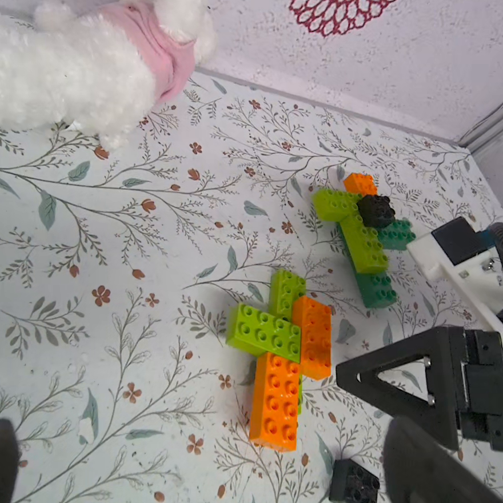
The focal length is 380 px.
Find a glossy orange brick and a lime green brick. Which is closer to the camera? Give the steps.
Glossy orange brick: pixel (360, 182), depth: about 50.3 cm
Lime green brick: pixel (260, 332), depth: about 33.5 cm
Comparison: 33.5 < 50.3
Closer: lime green brick
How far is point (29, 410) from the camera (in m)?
0.273
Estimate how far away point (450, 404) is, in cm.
22.8
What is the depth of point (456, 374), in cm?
23.1
